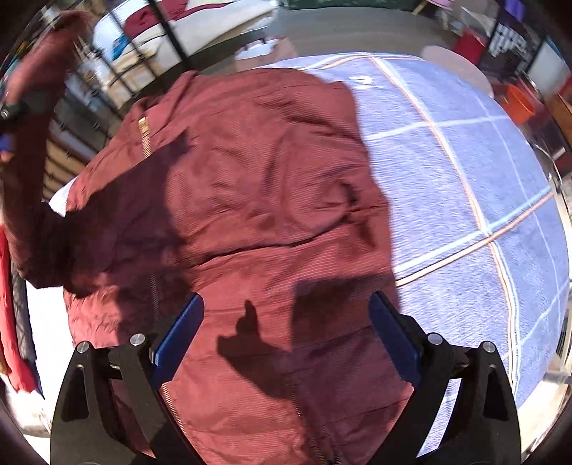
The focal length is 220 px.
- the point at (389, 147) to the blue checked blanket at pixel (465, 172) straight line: 119 mm
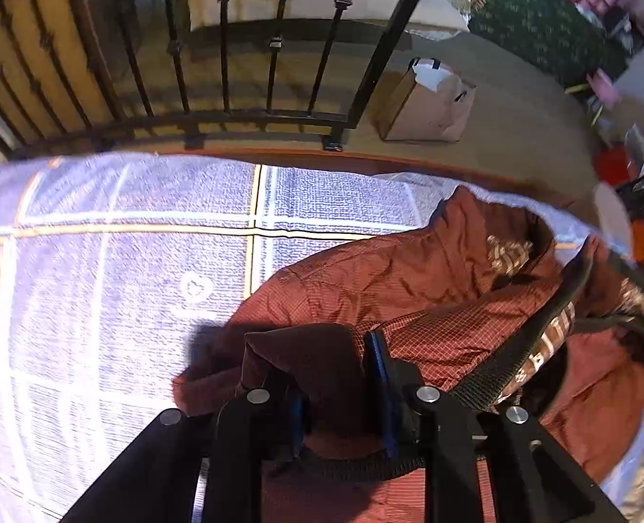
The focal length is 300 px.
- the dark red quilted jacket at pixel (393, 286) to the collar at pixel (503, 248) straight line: 127 mm
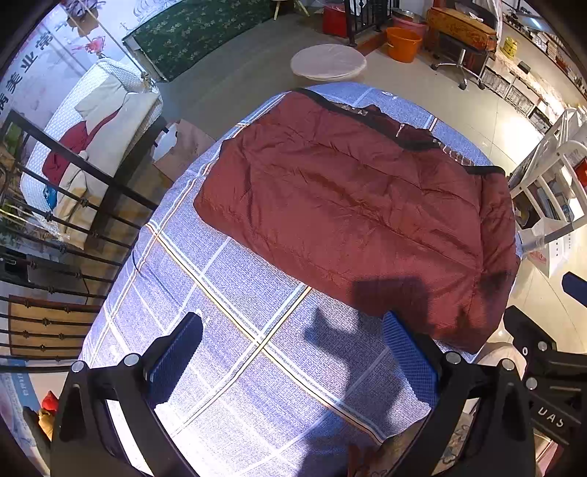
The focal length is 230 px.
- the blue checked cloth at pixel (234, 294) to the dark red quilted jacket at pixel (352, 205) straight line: 228 mm
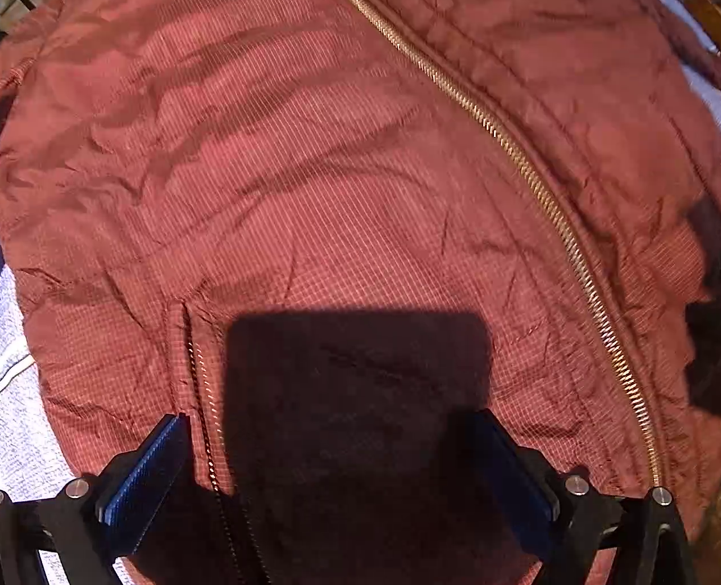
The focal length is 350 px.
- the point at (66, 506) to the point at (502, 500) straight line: 112 mm
